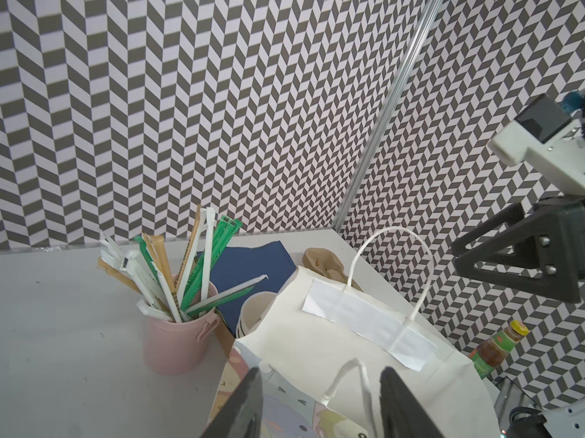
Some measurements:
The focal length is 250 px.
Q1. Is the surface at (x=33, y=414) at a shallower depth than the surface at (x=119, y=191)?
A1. yep

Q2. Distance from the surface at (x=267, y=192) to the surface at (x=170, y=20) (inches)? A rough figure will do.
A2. ~16 inches

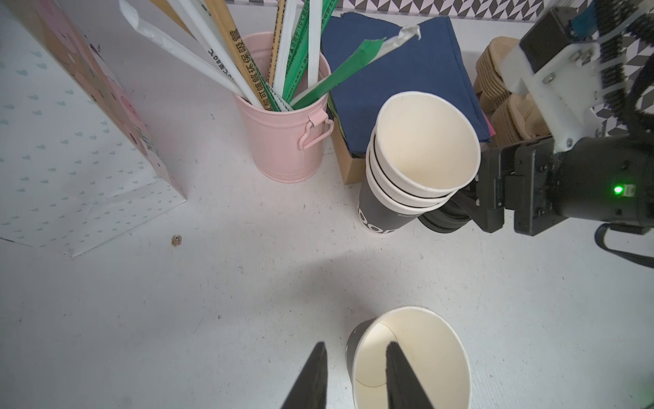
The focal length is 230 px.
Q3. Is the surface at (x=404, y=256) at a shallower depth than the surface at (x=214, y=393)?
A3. nope

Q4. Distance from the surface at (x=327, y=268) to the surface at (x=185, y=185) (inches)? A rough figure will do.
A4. ~8 inches

